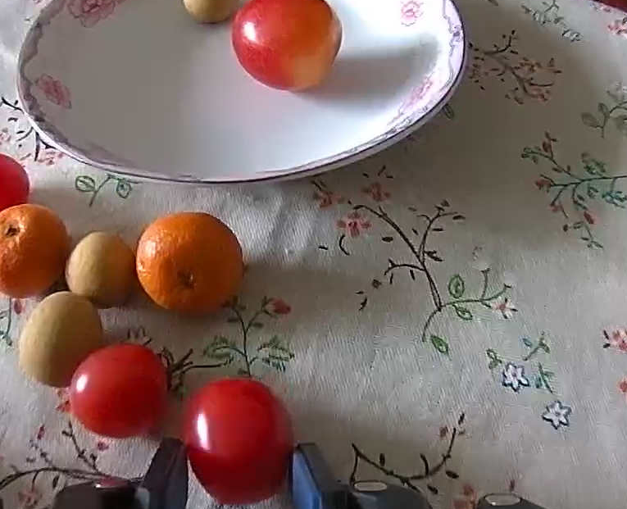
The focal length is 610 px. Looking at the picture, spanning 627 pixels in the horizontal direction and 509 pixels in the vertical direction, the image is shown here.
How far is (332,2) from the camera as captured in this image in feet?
0.922

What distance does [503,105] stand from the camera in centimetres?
25.4

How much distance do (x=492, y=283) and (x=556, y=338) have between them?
0.097ft

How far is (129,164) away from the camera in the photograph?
20.5 cm

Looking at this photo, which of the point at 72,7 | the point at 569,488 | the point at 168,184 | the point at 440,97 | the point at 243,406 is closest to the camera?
the point at 243,406

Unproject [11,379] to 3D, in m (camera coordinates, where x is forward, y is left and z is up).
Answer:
(0.184, 0.101, -0.041)

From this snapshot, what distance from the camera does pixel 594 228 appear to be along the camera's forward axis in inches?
8.56

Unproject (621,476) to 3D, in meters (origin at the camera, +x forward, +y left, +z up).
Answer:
(0.166, -0.100, -0.066)

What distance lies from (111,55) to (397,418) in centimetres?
19.9

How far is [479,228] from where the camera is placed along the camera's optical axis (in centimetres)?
21.7

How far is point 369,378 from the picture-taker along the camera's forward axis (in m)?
0.188

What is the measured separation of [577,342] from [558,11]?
0.637ft

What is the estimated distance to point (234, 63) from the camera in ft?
0.848

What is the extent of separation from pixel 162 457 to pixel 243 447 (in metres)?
0.021

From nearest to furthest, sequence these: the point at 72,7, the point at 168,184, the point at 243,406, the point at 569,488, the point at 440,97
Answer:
the point at 243,406, the point at 569,488, the point at 440,97, the point at 168,184, the point at 72,7

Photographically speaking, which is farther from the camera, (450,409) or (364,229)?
(364,229)

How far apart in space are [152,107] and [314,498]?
188 millimetres

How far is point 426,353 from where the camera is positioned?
7.55 inches

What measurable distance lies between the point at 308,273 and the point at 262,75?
0.269 ft

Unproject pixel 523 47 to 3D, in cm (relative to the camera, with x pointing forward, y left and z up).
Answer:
(27.7, -10.5, 10.2)

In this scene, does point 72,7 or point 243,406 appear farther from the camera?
point 72,7

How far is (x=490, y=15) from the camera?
291mm

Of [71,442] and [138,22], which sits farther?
[138,22]
